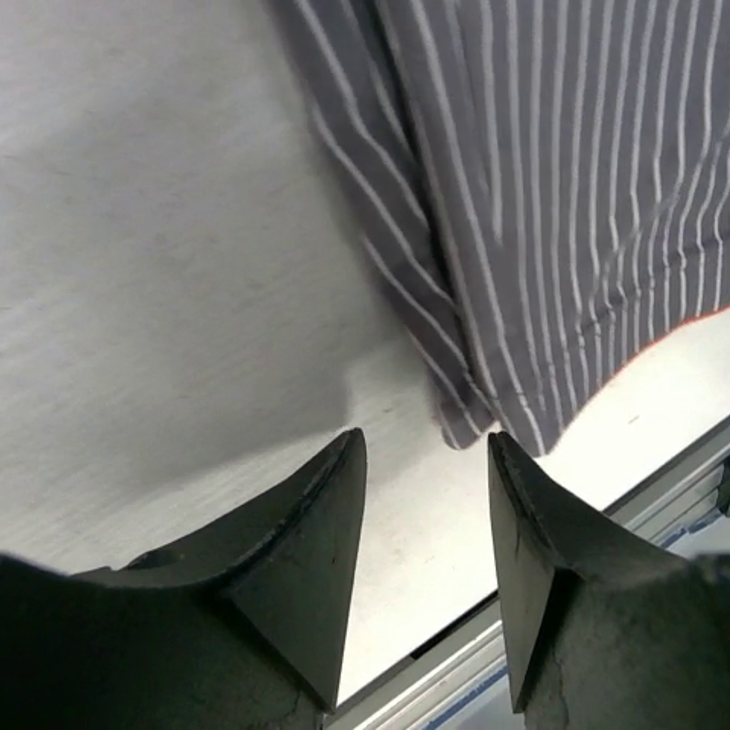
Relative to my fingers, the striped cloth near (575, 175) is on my right.
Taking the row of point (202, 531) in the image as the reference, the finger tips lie above it.
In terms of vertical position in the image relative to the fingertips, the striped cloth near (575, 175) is further up.
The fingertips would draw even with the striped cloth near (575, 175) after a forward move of 5.1 centimeters.
